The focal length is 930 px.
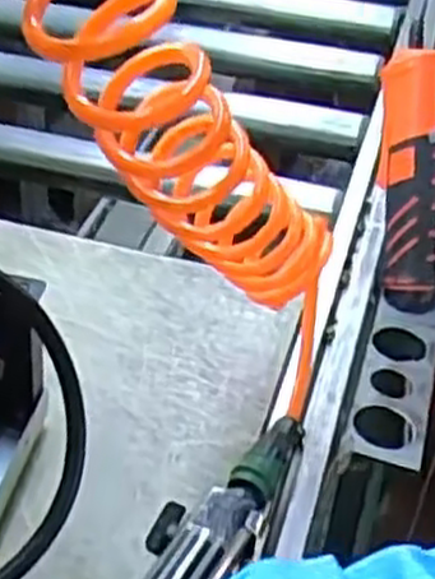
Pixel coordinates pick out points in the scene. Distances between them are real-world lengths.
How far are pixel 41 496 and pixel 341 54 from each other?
668 mm

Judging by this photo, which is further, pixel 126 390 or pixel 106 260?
pixel 106 260

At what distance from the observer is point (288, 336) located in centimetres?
63.7

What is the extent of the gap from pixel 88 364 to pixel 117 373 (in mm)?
20

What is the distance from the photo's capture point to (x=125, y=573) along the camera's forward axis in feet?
1.61

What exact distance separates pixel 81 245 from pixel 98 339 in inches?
4.29

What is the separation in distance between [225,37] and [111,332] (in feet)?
1.67

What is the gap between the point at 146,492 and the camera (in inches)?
21.07

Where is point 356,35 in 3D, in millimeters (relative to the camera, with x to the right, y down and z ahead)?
(162, -300, 1127)

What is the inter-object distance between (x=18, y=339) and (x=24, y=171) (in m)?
0.37

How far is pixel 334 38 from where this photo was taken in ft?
3.69

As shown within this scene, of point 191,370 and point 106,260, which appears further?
point 106,260

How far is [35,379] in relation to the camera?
534mm

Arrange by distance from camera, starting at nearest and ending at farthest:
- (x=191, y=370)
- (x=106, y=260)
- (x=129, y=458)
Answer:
(x=129, y=458) → (x=191, y=370) → (x=106, y=260)

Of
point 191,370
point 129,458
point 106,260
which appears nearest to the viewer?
point 129,458

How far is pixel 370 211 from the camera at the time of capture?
78.0cm

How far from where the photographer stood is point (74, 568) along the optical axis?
0.48 m

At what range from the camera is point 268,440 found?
0.53 m

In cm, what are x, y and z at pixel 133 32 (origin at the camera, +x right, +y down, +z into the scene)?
(-3.1, -9.5, 34.7)

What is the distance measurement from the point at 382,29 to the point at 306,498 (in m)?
0.73

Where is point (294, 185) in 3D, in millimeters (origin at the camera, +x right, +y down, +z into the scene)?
(65, -89, 813)

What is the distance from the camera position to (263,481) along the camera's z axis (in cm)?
51.4
